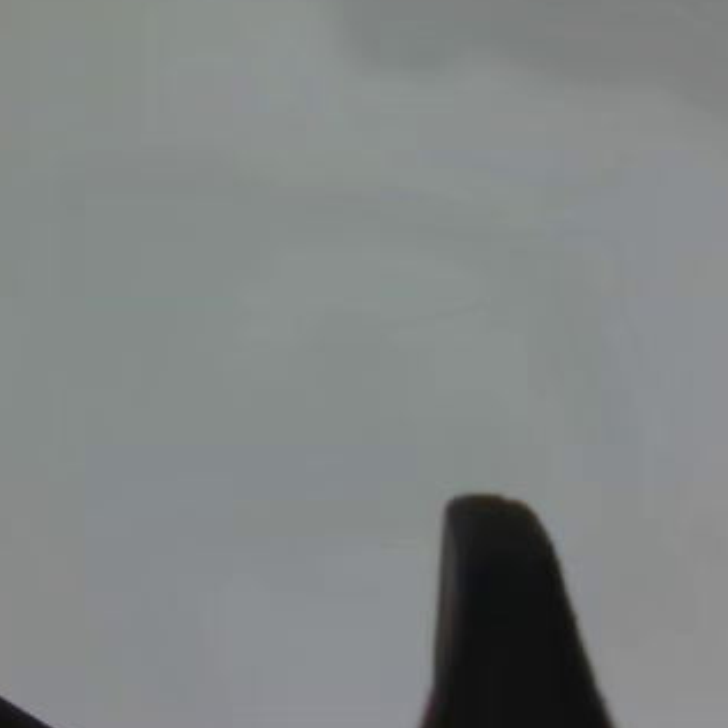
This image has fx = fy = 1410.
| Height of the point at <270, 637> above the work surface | 0 mm |
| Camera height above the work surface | 265 mm |
